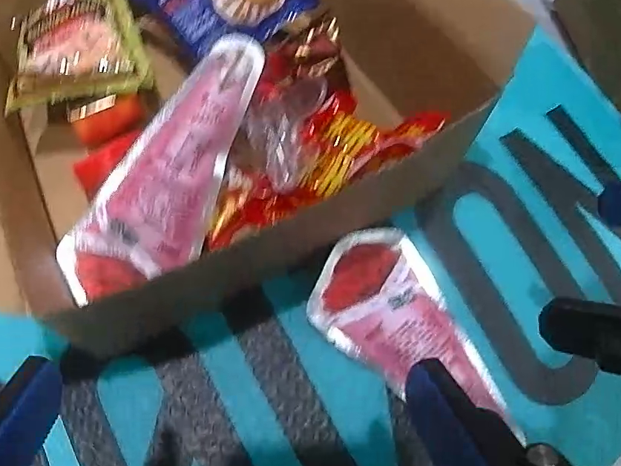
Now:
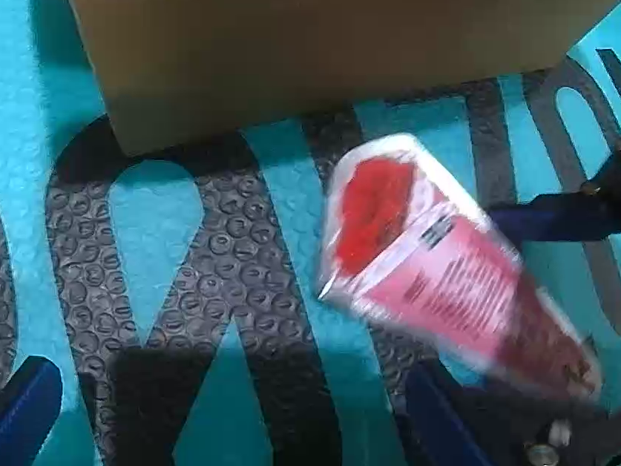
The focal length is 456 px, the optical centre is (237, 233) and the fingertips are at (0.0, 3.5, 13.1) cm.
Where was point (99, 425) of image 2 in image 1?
out of view
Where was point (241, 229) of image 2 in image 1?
[190, 398]
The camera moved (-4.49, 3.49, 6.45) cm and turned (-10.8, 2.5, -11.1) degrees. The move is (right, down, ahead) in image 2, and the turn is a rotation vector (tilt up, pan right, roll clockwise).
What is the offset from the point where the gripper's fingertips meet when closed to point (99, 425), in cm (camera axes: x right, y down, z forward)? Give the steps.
In image 1: out of view, so can't triangulate
Estimated depth ≈ 13.8 cm
Right of the camera ≈ -4.6 cm
Down from the camera ≈ 6.4 cm
Offset = (right, down, depth) - fingertips = (-4.6, 6.4, 13.8) - (0.0, 3.5, 13.1) = (-4.6, 2.9, 0.7) cm
Between the fingers? no
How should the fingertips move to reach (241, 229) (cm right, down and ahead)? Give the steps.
In image 1: (190, 398)
Lens distortion: small
Without the rotation = (190, 398) rotated by (10.8, -2.5, 11.1) degrees = (151, 294)
Parallax in x = 151 - 241 = -90 px
Pixels from centre = 151 - 237 = -86 px
Depth = (focal length * move right - pixels from centre * move ahead) / parallax = (456 * (-4.49) - (-86) * 6.45) / (-90) = (-2047.44 - (-554.7)) / (-90) = -1492.74 / (-90) = 16.6 cm
Right of the camera = (x - centre x) * depth / focal length = (241 - 237) * 16.6 / 456 = 0.1 cm
Down from the camera = (y - centre y) * depth / focal length = (229 - 233) * 16.6 / 456 = -0.1 cm
Offset = (right, down, depth) - fingertips = (0.1, -0.1, 16.6) - (0.0, 3.5, 13.1) = (0.1, -3.6, 3.5) cm
Between the fingers? no
